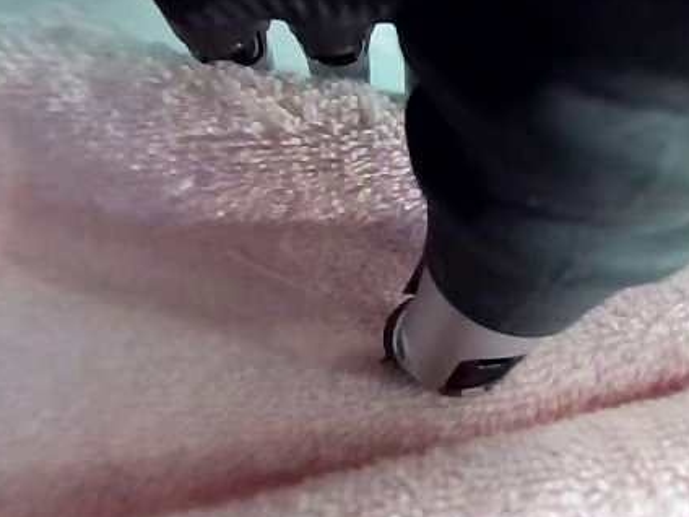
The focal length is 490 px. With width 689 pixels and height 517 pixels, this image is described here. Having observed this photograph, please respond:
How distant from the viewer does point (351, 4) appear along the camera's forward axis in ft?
0.344

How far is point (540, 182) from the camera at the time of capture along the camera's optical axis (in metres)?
0.069

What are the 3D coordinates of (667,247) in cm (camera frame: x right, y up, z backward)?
(5.5, 0.2, -7.6)

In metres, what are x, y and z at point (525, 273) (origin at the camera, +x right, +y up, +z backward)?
(0.031, -0.003, -0.081)

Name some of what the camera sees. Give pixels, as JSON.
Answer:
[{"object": "towel", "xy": [122, 325]}]

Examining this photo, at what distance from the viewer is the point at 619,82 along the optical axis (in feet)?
0.183

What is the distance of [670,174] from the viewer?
0.208 ft

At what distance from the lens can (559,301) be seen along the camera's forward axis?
83mm

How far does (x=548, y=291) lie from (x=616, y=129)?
0.032 metres

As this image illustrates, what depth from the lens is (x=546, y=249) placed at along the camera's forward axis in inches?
3.03

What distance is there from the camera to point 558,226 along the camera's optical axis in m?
0.075

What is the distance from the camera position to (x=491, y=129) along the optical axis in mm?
67
